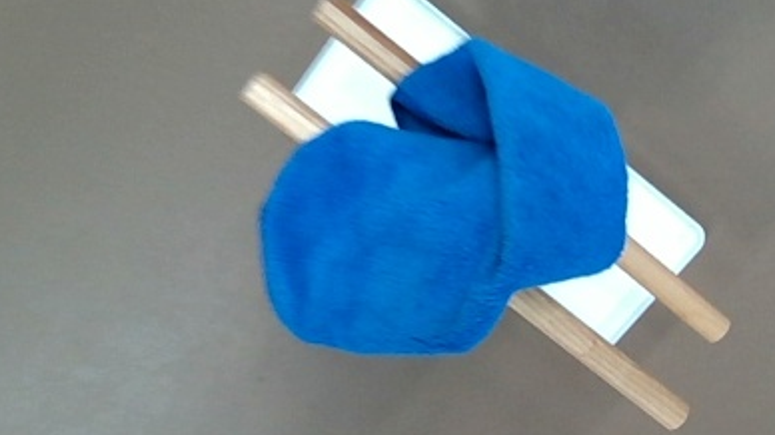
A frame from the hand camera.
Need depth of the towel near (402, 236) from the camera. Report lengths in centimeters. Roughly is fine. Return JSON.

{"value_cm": 29}

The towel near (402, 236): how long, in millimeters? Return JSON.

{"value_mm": 158}

